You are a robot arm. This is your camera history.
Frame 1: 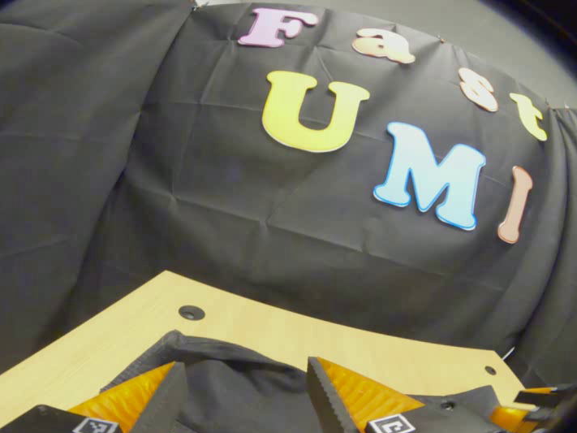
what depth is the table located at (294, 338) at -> ~546 mm
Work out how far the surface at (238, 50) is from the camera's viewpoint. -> ~899 mm
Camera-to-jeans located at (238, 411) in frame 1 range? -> ~276 mm
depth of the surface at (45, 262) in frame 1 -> ~654 mm
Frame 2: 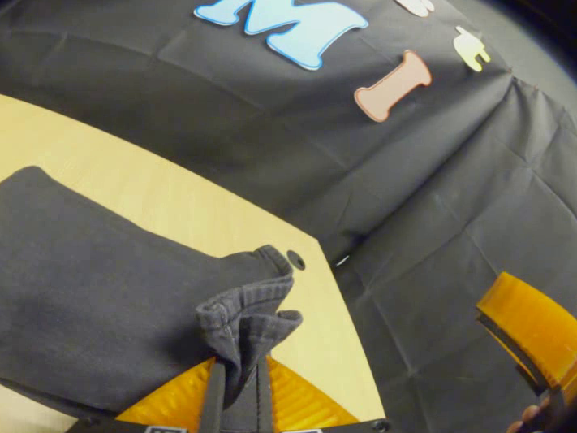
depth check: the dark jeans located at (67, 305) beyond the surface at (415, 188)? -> no
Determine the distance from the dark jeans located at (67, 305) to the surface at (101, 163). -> ~378 mm
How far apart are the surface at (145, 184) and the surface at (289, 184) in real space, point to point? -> ~457 mm
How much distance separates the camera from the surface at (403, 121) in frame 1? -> ~789 mm
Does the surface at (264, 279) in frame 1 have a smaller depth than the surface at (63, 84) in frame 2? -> no
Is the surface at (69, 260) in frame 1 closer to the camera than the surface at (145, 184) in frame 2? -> no
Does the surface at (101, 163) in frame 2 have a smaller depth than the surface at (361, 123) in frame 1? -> yes
